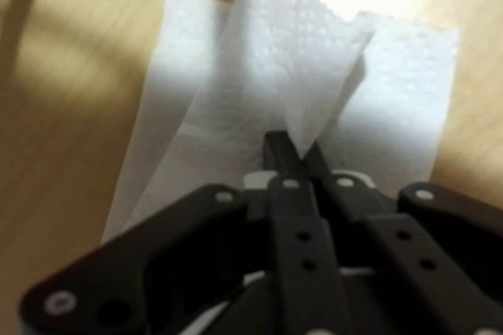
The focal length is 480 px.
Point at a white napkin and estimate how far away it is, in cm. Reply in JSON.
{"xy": [260, 68], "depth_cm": 17.3}
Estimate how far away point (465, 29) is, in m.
0.163
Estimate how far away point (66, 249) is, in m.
0.208
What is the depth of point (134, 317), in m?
0.086
